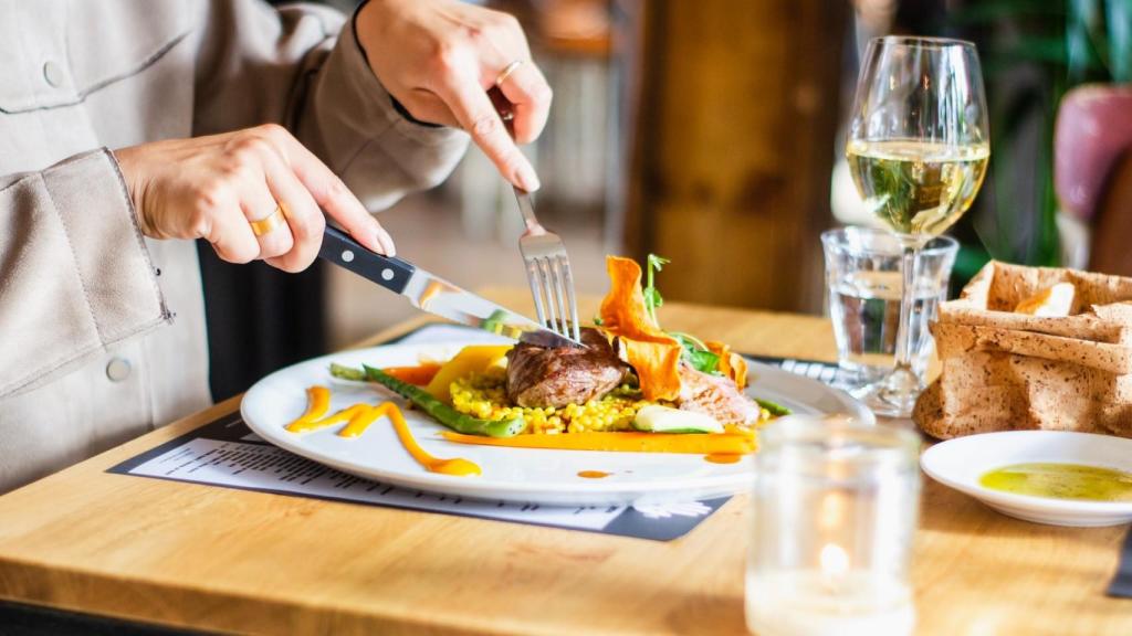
Q1. distance camera the fork seen at (543, 254)
No need to be exact. Answer in a sentence.
A1. I'd say 98 centimeters.

Q2. distance camera the paper placemat seen at (311, 478)
No need to be exact. Answer in a sentence.
A2. I'd say 88 centimeters.

Q3. distance camera the wine glass seen at (916, 166)
No need to be exact. Answer in a sentence.
A3. I'd say 97 centimeters.

